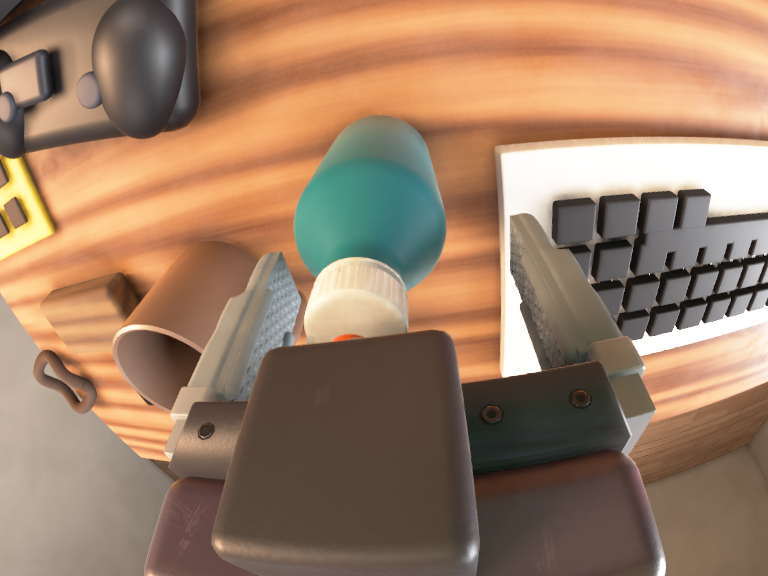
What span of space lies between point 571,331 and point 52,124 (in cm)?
30.1

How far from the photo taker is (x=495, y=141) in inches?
8.21

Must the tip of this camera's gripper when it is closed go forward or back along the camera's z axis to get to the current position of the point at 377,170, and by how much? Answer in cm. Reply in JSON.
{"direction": "back", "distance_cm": 3.5}

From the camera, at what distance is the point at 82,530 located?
141.7cm

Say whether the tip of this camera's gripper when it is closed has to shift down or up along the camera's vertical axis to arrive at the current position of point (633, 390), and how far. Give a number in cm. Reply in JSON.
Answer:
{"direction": "down", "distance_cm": 3.5}

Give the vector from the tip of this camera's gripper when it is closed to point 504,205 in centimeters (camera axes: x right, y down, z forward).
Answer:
(6.7, -3.8, 5.8)

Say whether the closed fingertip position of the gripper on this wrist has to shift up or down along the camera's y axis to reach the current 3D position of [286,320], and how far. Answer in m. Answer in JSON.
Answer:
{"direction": "down", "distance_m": 0.025}

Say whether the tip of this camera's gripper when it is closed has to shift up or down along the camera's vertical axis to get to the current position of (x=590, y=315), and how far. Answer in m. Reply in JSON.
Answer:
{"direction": "down", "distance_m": 0.019}

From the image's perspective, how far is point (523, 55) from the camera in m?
0.176

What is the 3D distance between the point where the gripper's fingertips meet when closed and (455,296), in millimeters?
132

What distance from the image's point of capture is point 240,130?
20.8 centimetres

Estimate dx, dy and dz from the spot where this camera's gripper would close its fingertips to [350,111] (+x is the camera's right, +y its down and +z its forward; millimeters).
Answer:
(-25, -91, 44)

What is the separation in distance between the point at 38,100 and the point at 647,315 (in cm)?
46.1

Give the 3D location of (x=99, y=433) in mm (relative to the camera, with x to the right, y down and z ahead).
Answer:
(-1844, 943, 1824)

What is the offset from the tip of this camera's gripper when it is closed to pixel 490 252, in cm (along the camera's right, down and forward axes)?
(6.8, -1.3, 9.7)

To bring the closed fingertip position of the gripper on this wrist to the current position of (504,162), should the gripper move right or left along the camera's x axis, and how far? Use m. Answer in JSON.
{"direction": "right", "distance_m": 0.063}

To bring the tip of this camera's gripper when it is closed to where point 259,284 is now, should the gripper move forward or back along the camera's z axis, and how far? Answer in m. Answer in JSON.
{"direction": "back", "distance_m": 0.020}

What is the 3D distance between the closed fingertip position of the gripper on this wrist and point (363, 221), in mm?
44

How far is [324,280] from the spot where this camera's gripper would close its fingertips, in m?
0.063

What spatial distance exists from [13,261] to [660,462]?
11.120 feet
